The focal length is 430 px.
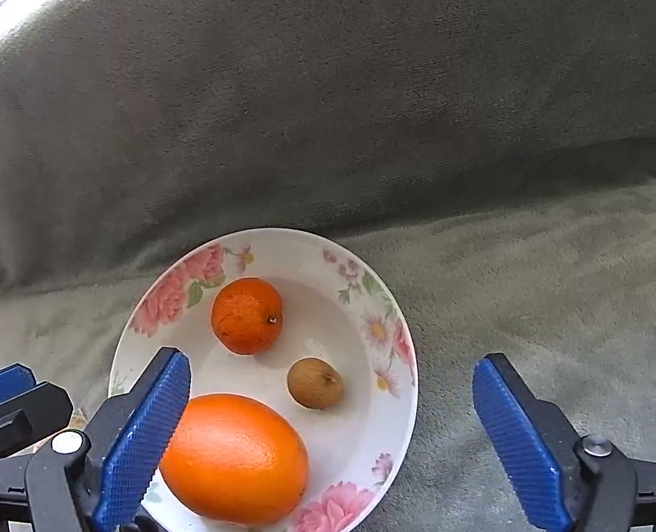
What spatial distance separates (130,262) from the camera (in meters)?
0.328

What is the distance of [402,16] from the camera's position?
15.2 centimetres

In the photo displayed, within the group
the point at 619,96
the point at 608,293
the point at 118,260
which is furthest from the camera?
the point at 118,260

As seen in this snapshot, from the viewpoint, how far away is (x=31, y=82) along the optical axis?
0.171 meters

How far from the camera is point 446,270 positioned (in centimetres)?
23.2

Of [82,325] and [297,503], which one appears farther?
[82,325]

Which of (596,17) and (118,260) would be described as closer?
(596,17)

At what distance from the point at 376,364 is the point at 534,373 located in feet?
0.262

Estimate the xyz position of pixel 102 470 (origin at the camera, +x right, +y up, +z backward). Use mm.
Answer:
(-42, -39, -66)

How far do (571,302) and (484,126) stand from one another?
0.103 meters

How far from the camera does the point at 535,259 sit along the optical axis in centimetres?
21.7

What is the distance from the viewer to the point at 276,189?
0.828 ft

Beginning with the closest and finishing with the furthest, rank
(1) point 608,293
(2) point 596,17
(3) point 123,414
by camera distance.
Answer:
(3) point 123,414, (2) point 596,17, (1) point 608,293

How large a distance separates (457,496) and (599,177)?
20.1 cm

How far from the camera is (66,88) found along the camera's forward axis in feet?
0.584

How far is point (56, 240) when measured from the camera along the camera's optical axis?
0.313 meters

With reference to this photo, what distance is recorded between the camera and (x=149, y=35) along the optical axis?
157mm

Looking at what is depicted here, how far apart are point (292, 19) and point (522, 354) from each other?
0.190 m

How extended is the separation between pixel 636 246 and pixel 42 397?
29.4cm

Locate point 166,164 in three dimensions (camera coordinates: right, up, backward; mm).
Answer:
(-95, 58, -234)

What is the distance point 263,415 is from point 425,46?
0.175m

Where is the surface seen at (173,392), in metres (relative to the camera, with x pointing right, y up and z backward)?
(-0.040, -0.033, -0.103)

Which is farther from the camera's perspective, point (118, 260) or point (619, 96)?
point (118, 260)
